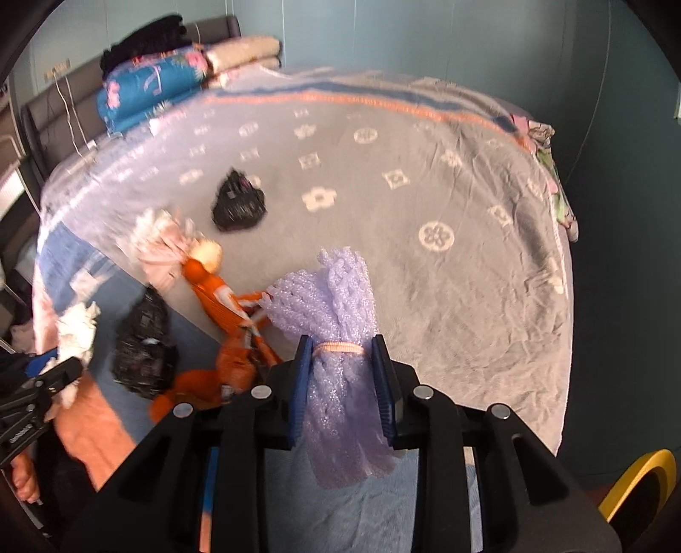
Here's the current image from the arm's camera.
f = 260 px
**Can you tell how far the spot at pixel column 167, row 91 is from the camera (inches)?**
Somewhere near 34.3 inches.

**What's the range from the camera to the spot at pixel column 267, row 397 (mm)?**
Looks like 74 millimeters.

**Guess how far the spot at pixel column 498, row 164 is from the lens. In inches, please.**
Its depth is about 14.1 inches.

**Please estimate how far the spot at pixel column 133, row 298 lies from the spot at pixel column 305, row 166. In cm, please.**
Close to 31.8 centimeters.

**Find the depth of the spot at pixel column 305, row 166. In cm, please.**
Around 39.3 centimeters.

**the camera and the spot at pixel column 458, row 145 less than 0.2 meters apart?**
no

